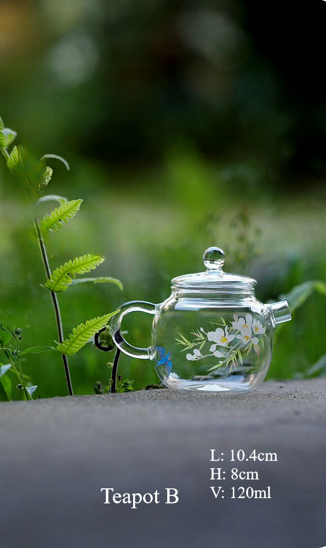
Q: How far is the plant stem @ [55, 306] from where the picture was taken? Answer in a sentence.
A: The photo places the plant stem @ [55, 306] at a depth of 56.6cm.
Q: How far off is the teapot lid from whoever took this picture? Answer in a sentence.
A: Along the camera's viewing axis, the teapot lid is 53.9cm out.
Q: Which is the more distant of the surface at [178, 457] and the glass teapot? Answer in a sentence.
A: Of the surface at [178, 457] and the glass teapot, the one sitting further away is the glass teapot.
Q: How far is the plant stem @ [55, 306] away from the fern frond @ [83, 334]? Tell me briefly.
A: Straight-line distance, the plant stem @ [55, 306] to the fern frond @ [83, 334]: 3.3cm.
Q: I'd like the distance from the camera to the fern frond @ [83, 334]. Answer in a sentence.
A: The fern frond @ [83, 334] has a depth from the camera of 54.4cm.
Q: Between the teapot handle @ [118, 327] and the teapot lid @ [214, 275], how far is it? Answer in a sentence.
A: The distance separating the teapot lid @ [214, 275] and the teapot handle @ [118, 327] is roughly 6.3cm.
